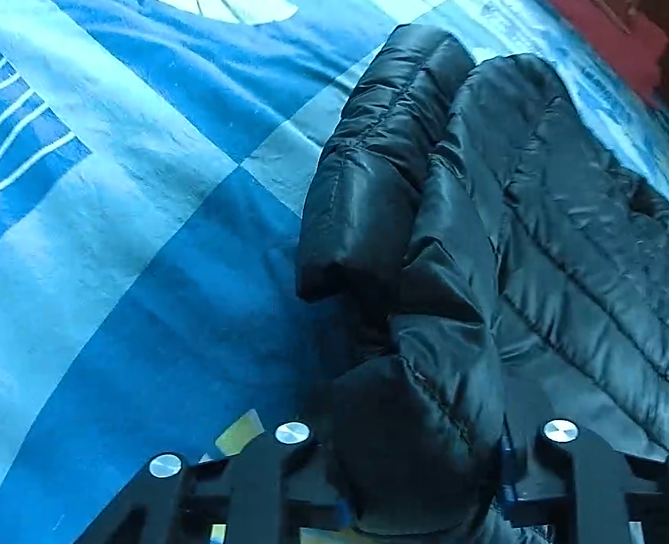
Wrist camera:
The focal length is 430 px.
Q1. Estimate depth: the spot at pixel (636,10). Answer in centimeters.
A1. 98.5 centimeters

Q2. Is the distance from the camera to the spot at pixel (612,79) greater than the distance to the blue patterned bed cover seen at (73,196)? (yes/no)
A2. yes

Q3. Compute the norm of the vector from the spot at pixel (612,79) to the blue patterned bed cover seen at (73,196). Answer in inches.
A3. 48.5 inches

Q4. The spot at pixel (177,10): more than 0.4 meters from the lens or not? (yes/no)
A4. no

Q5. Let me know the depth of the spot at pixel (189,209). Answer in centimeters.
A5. 16.3 centimeters

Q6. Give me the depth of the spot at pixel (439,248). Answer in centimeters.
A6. 11.8 centimeters

